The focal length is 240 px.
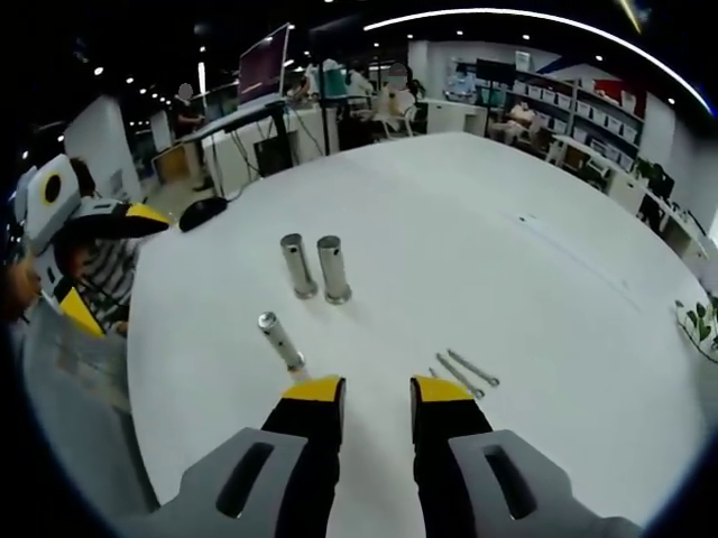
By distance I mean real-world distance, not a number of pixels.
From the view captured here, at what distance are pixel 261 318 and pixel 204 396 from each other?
0.360ft

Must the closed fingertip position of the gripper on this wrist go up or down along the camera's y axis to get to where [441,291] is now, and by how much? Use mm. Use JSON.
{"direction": "up", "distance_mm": 44}

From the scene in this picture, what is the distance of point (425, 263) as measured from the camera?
25.5 centimetres

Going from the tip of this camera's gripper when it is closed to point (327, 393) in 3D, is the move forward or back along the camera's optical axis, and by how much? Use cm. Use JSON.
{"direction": "back", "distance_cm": 3.8}

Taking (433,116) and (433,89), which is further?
(433,89)

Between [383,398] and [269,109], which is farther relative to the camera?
[269,109]

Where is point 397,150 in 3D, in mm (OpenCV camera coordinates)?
(73, -332, 576)

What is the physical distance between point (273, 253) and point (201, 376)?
0.17 m

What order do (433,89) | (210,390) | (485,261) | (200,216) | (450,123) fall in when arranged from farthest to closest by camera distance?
(433,89), (450,123), (200,216), (485,261), (210,390)

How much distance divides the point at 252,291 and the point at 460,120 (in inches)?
140.97

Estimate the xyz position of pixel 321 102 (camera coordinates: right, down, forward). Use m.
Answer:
(-0.371, -1.293, 1.422)

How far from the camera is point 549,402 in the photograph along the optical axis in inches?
5.21

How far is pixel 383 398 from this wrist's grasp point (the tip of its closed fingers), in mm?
41

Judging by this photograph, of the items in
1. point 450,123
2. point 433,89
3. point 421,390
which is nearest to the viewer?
point 421,390

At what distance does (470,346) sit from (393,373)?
0.07 meters

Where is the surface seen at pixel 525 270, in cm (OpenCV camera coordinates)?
(18.5, -0.4, 24.1)

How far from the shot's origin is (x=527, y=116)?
2.61 meters

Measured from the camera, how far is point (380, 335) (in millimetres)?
194

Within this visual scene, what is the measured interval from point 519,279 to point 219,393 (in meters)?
0.32

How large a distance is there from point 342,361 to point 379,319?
5.0 cm

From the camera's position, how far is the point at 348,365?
0.575 ft

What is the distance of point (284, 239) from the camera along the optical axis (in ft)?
0.63

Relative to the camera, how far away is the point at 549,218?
1.090ft

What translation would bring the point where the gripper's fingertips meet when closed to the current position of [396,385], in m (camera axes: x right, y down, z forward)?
(0.015, 0.021, 0.037)

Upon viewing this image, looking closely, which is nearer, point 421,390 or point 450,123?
point 421,390

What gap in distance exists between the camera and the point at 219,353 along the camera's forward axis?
18.0cm

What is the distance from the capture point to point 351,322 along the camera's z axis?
20.5 centimetres
